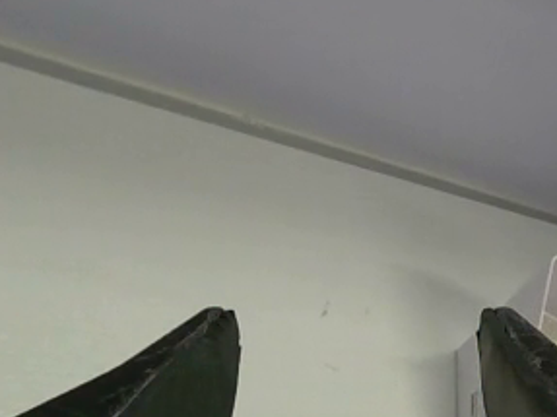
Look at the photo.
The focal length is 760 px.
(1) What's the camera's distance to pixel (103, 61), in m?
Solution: 0.688 m
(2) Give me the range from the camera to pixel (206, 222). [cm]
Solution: 62.2 cm
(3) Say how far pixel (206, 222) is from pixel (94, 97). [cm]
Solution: 14.5 cm
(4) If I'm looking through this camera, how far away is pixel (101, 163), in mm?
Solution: 613 mm
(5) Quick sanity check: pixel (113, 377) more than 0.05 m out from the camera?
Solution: yes
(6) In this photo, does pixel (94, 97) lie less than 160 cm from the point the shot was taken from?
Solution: yes
